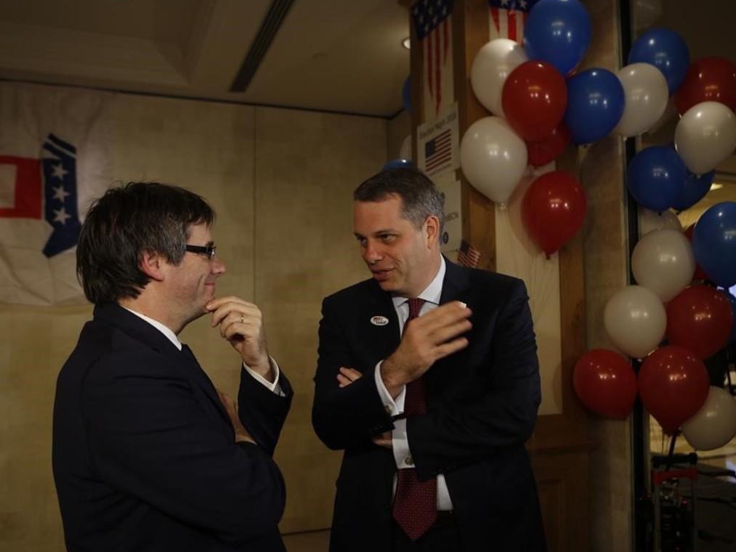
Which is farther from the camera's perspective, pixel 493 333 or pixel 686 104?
pixel 686 104

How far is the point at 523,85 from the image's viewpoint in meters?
2.45

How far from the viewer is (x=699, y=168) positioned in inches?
97.0

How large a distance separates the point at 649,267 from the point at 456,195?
90 cm

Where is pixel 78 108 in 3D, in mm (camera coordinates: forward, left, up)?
(4653, 2132, 1239)

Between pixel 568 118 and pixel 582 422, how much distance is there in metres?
1.38

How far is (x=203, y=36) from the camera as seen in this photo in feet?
12.9

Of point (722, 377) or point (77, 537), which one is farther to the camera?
point (722, 377)

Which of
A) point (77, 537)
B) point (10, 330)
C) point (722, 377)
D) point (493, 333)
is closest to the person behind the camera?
point (77, 537)

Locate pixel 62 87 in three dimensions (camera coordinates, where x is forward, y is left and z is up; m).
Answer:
(4.62, 2.24, 1.39)

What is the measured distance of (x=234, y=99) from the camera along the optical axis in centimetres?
501

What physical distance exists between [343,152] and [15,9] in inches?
99.2

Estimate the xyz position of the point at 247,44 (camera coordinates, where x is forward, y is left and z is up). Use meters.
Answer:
(3.99, 0.77, 1.47)

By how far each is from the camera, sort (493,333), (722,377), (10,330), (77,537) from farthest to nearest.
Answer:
(10,330) → (722,377) → (493,333) → (77,537)

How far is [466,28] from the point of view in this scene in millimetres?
2895

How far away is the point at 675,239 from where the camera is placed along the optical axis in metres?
2.48

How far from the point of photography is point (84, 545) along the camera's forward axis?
1181 mm

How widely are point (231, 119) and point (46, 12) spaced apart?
1.46 metres

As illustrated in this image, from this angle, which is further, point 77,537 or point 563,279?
point 563,279

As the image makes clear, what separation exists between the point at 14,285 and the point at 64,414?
379 centimetres

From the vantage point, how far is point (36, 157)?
454cm

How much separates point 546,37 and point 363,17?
1464 mm

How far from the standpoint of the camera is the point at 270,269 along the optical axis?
16.5ft
